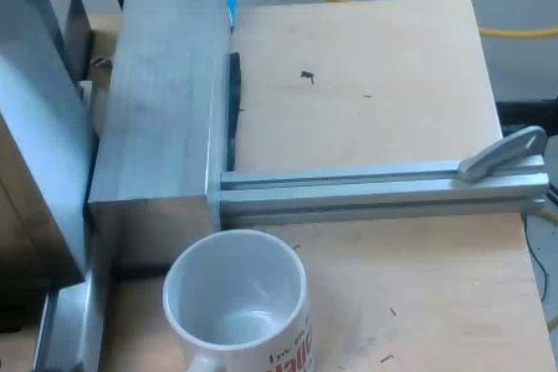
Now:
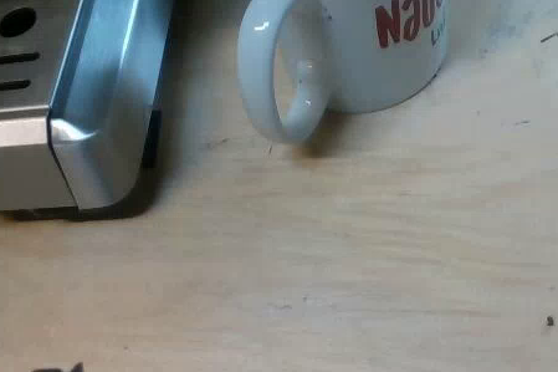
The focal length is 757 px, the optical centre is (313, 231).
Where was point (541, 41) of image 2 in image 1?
[380, 361]
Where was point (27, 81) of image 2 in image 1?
out of view
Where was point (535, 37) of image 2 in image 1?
[376, 358]
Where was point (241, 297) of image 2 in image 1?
out of view
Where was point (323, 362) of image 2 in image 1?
out of view
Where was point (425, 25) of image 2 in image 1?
[299, 368]
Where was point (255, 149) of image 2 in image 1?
out of view
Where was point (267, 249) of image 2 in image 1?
out of view
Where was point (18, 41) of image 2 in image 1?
out of view
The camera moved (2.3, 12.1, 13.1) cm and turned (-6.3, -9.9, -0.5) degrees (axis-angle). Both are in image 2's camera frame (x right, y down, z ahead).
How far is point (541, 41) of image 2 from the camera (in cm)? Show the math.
In image 1: (380, 361)
Lens distortion: small
Corrected for the turn = (380, 361) rotated by (6.3, 9.9, 0.5) degrees = (513, 280)
Shift in y = 280 - 41 = 239 px
Pixels from centre = 280 - 231 = 49 px
Depth = (focal length × move down - pixels from centre × move ahead) / shift = (757 × 12.1 - 49 × 13.1) / 239 = (9159.7 - 641.9) / 239 = 8517.8 / 239 = 35.6 cm
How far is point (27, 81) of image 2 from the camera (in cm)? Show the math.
In image 1: out of view, so can't triangulate
Estimated depth ≈ 32.4 cm
